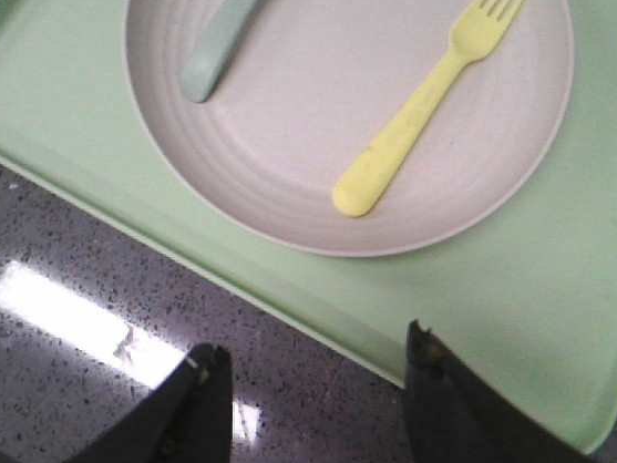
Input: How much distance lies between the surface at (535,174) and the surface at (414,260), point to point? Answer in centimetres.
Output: 8.1 centimetres
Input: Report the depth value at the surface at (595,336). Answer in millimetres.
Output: 282 millimetres
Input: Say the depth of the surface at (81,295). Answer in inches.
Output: 10.8 inches
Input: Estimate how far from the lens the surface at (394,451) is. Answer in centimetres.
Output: 26.9 centimetres
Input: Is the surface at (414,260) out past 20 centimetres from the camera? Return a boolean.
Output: true
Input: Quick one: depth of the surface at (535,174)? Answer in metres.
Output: 0.295 metres
